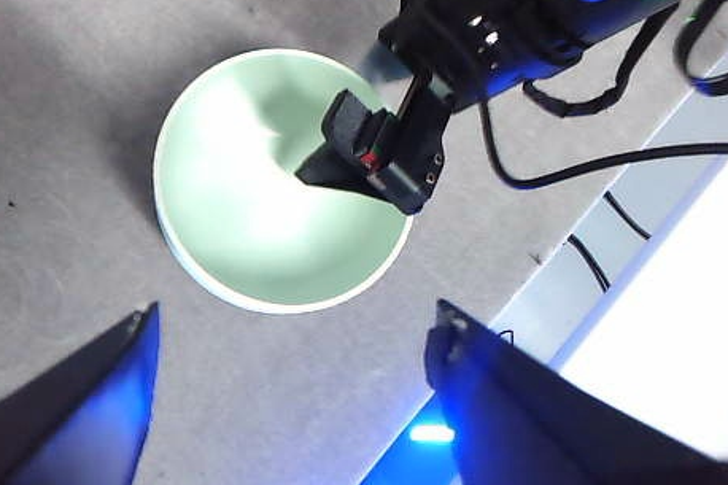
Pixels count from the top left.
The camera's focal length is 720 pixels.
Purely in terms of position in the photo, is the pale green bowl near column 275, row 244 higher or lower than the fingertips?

The pale green bowl near column 275, row 244 is higher in the photo.

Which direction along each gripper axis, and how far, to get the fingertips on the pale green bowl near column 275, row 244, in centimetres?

Move the gripper 1.2 centimetres to the left, 11.2 centimetres down and 27.1 centimetres forward.

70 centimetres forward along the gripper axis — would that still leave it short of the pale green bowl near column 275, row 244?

Nope

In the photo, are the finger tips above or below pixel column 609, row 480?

In the photo, the finger tips are above pixel column 609, row 480.

